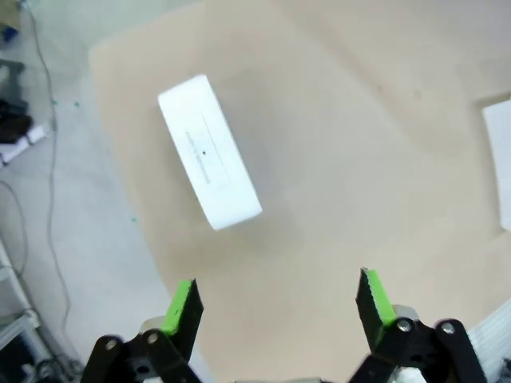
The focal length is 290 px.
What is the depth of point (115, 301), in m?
1.229
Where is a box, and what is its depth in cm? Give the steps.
Pixel: (209, 152)
Edges: (179, 83), (237, 222)
Size in pixels = √((237 - 179)² + (222 - 83)²) = 151 px
Physical size ≈ 13.4 cm
Distance = focal length × physical size / size in pixels = 290 × 13.4 / 151 = 25.7 cm
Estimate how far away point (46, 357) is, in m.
1.159
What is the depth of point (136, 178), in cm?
31.0
